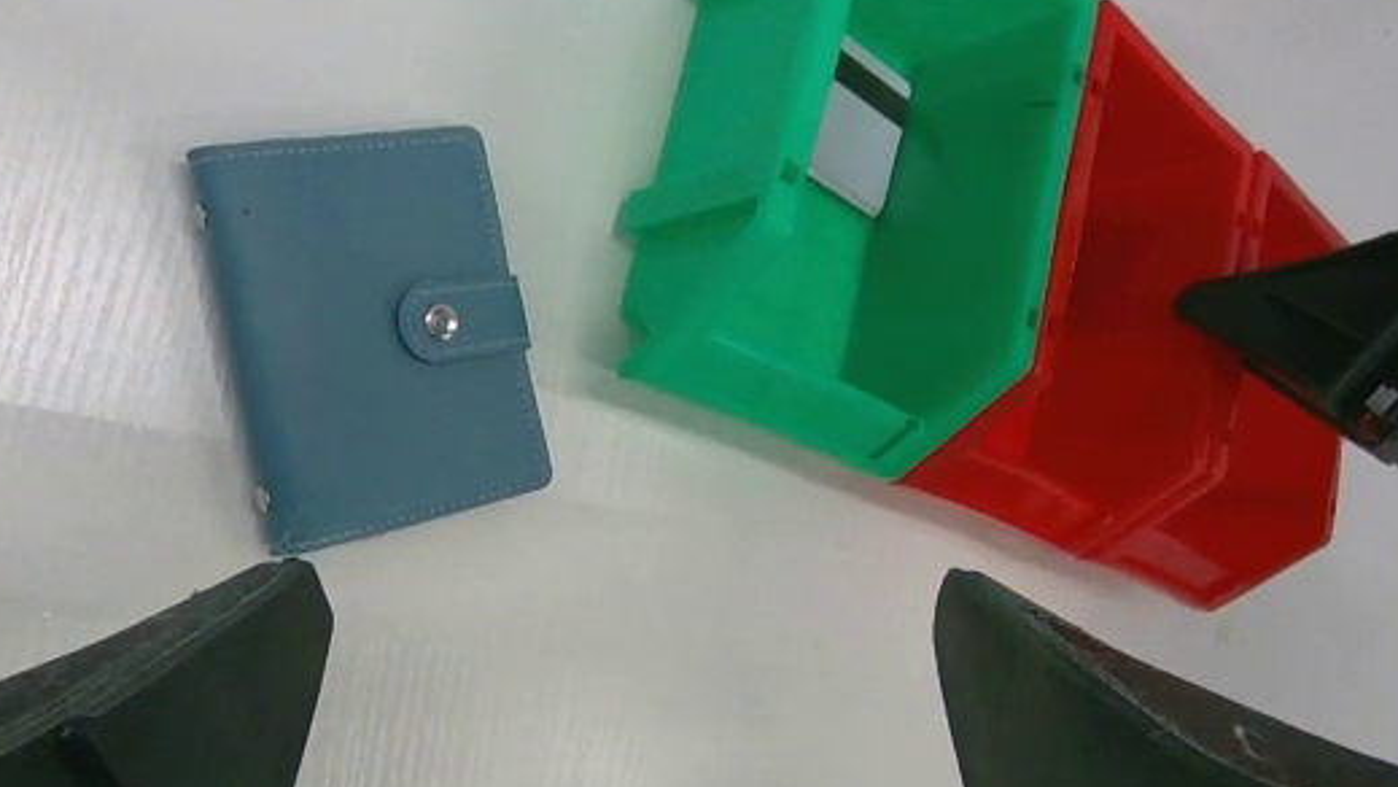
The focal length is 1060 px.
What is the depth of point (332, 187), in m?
0.269
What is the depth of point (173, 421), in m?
0.268
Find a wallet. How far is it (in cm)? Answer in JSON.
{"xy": [367, 295], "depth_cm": 27.4}
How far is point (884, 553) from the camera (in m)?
0.419
